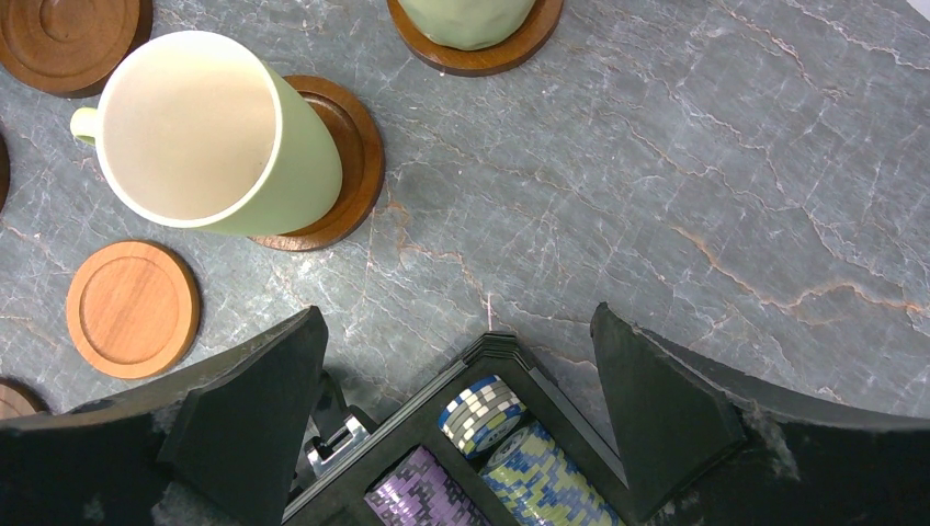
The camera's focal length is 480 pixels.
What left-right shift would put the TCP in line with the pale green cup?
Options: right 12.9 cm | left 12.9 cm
left 12.9 cm
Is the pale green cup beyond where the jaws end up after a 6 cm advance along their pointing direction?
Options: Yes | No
Yes
